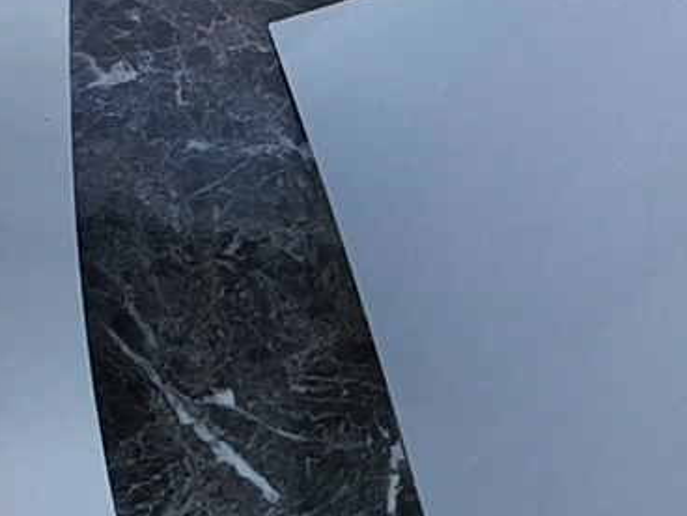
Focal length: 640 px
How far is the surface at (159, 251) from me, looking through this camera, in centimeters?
21.5 cm.
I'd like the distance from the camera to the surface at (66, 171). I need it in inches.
7.9 in.
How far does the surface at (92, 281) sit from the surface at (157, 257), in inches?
1.0 in.
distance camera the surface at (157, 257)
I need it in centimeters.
21.5 cm.
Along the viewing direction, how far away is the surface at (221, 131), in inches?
9.5 in.
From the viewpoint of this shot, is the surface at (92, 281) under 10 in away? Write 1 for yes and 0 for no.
1
